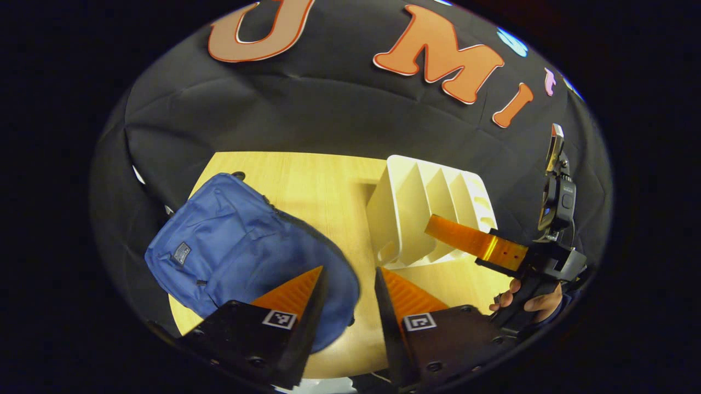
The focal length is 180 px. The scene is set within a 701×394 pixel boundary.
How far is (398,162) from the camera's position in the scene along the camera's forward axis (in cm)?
40.7

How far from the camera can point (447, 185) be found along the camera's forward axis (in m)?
0.412

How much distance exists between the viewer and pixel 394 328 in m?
0.067

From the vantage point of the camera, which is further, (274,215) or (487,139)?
(487,139)

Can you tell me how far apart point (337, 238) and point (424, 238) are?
21.2 cm

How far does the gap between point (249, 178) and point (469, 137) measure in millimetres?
811

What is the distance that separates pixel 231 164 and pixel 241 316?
59.8cm

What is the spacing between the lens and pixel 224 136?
438 mm

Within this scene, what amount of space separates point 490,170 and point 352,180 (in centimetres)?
75.5

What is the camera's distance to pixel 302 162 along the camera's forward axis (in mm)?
578

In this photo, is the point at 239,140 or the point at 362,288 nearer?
the point at 362,288

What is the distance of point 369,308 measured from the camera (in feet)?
1.071

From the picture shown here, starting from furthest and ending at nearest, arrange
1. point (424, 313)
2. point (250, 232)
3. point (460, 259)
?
1. point (460, 259)
2. point (250, 232)
3. point (424, 313)

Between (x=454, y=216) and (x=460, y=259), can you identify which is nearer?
(x=454, y=216)

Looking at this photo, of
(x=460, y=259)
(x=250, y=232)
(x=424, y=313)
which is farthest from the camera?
(x=460, y=259)

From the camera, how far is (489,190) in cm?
76.9

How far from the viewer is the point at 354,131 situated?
519 mm

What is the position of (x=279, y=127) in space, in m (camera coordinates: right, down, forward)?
(-0.219, -0.259, 0.463)

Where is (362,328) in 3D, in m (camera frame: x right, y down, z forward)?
(0.026, 0.320, 0.293)

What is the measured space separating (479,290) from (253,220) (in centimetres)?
71.1

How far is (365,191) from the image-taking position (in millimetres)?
561

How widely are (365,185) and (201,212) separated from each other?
1.587 ft

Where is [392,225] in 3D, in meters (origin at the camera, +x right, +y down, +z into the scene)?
(0.085, 0.056, 0.342)
